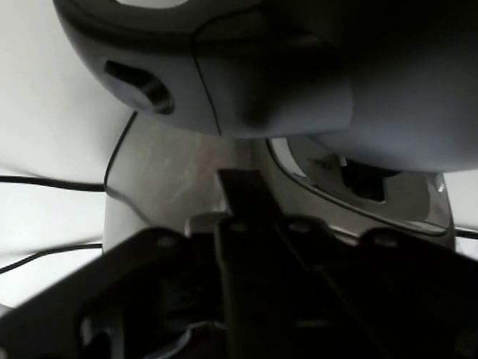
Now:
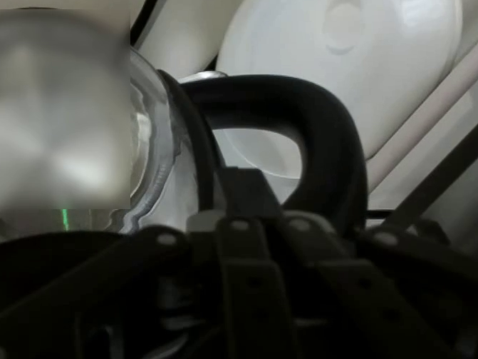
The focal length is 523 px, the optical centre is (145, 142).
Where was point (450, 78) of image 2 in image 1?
out of view
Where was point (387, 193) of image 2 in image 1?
out of view
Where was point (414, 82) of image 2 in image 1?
out of view
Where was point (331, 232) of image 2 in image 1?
on the gripper
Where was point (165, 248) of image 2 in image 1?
on the gripper
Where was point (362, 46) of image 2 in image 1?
out of view
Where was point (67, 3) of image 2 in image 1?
out of view
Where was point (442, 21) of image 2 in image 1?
out of view
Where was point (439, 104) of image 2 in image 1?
out of view
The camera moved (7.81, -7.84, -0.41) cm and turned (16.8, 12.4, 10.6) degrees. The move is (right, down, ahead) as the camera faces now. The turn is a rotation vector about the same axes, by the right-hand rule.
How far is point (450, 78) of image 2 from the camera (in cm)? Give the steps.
Same point in image 1: out of view, so can't triangulate
Depth ≈ 35.6 cm
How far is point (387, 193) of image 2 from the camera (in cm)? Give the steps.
Same point in image 1: out of view, so can't triangulate
Depth ≈ 41.2 cm
